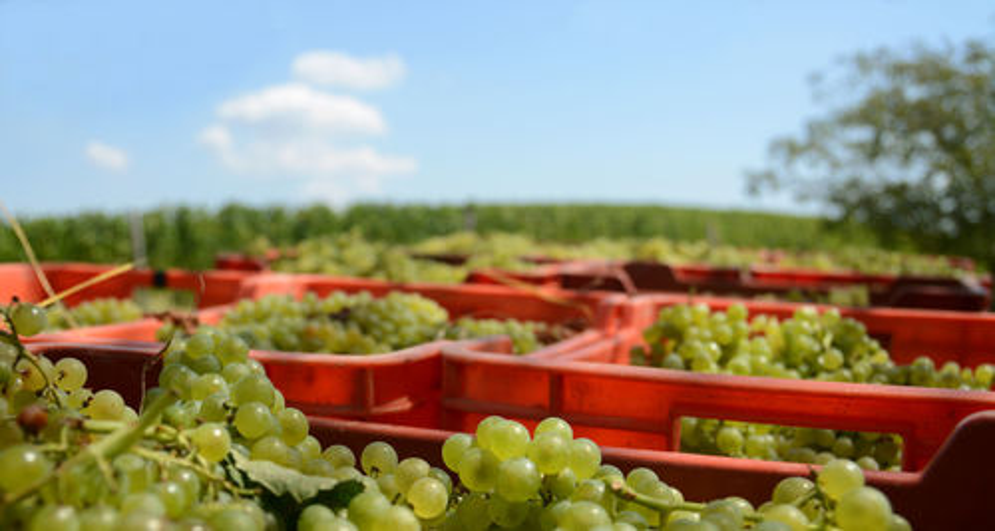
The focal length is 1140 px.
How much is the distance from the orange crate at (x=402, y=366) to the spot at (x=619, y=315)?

42.4 cm

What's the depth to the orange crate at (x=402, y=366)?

100.4 cm

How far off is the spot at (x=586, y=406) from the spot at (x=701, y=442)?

12.3 cm

